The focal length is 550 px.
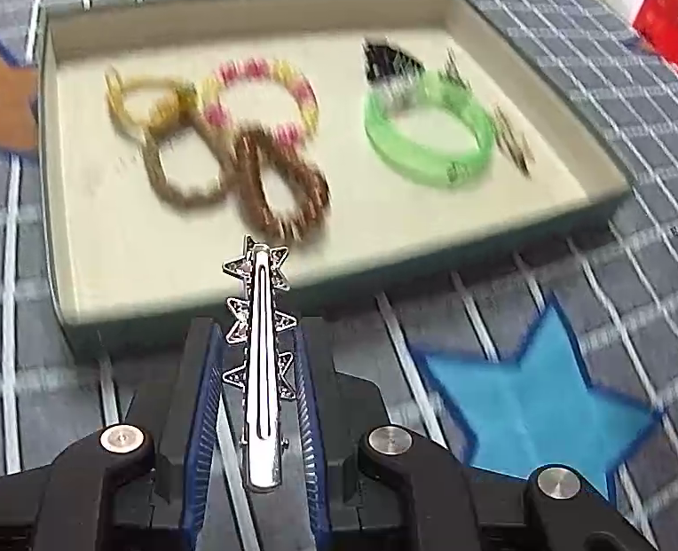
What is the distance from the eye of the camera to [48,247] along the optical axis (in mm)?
178

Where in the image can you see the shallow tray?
[183,297]

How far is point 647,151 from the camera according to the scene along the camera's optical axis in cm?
35.1

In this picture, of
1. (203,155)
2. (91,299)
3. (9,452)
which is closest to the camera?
(9,452)

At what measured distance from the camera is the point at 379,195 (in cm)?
26.8

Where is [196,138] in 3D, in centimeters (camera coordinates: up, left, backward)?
(6.9, 7.2, -26.4)

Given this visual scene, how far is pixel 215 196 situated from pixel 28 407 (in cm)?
12.5

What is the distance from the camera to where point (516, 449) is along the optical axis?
8.28 inches

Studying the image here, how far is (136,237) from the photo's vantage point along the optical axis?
0.228m

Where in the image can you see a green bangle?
[430, 134]

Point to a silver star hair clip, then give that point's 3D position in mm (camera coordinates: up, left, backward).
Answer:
(260, 359), at (-19, 17, -121)

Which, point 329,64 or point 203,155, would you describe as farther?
point 329,64

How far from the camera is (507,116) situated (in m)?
0.334

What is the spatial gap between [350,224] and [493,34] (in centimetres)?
19.6

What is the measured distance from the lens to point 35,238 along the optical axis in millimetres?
219

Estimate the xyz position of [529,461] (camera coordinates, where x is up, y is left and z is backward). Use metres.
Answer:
(-0.078, -0.079, -0.208)

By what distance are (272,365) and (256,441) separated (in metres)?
0.018

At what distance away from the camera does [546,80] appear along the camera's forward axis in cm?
31.5

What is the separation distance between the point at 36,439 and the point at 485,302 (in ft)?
0.648

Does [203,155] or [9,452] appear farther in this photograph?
[203,155]
